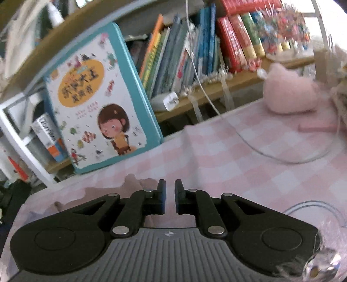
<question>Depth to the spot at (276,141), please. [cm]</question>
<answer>Roughly 18.4 centimetres.</answer>
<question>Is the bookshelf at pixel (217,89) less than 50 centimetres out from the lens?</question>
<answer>Yes.</answer>
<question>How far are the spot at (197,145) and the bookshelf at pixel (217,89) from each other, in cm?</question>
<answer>Roughly 13.5 centimetres.</answer>
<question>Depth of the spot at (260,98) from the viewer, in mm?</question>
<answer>Roughly 297 millimetres.</answer>
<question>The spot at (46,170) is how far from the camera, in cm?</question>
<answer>Roughly 39.9 centimetres.</answer>
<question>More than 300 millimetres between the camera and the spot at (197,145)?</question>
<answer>No.</answer>
